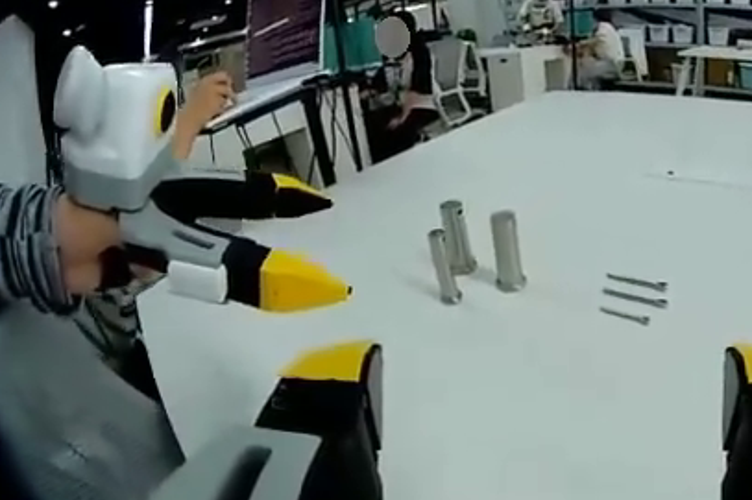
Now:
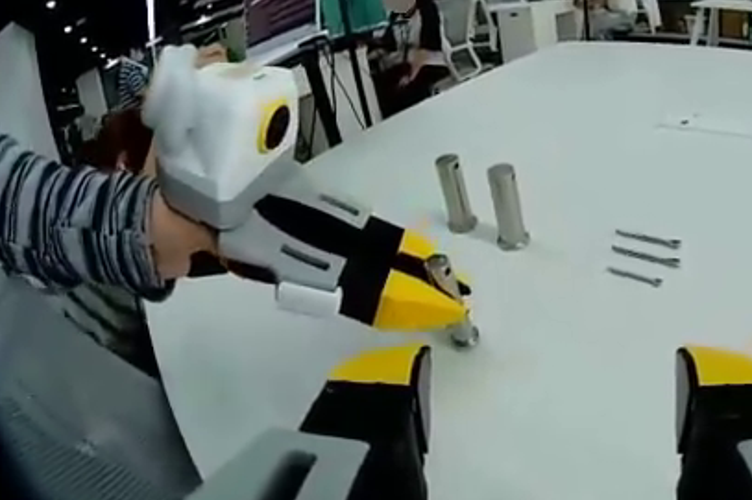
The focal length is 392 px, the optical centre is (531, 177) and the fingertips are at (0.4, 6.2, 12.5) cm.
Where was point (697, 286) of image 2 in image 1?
[684, 323]
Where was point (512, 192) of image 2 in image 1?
[512, 238]
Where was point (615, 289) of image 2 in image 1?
[606, 328]
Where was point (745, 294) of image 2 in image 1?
[728, 329]
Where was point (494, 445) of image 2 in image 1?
[497, 471]
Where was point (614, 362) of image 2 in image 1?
[608, 393]
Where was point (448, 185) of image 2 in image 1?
[451, 230]
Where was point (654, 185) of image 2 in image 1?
[643, 232]
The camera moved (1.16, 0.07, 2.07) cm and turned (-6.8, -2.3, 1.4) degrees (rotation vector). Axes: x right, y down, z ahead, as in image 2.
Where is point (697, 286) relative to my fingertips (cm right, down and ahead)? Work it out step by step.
Match in image 1: (684, 323)
Lens distortion: too large to triangulate
Depth ≈ 23.3 cm
Right of the camera ≈ 10.9 cm
Down from the camera ≈ 7.2 cm
From the fingertips = (right, down, depth) - fingertips = (10.9, 7.2, 23.3) - (0.4, 6.2, 12.5) = (10.5, 1.0, 10.8) cm
If I closed now, would that point be between the fingertips? no
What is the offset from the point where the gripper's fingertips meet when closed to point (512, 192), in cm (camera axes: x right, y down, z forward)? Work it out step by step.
Match in image 1: (512, 238)
Lens distortion: small
Corrected for the turn = (512, 238) rotated by (6.8, 2.3, -1.4) degrees = (529, 191)
Shift in x = 529 - 512 = 17 px
Pixels from centre = 529 - 531 = -2 px
Depth = (focal length · move right - pixels from centre · move ahead) / shift = (392 · 1.16 - (-2) · 2.07) / 17 = (454.72 - (-4.14)) / 17 = 458.86 / 17 = 27.0 cm
Right of the camera = (x - centre x) · depth / focal length = (512 - 531) · 27.0 / 392 = -1.3 cm
Down from the camera = (y - centre y) · depth / focal length = (192 - 177) · 27.0 / 392 = 1.0 cm
From the fingertips = (right, down, depth) - fingertips = (-1.3, 1.0, 27.0) - (0.4, 6.2, 12.5) = (-1.7, -5.2, 14.5) cm
If I closed now, would that point be between the fingertips? no
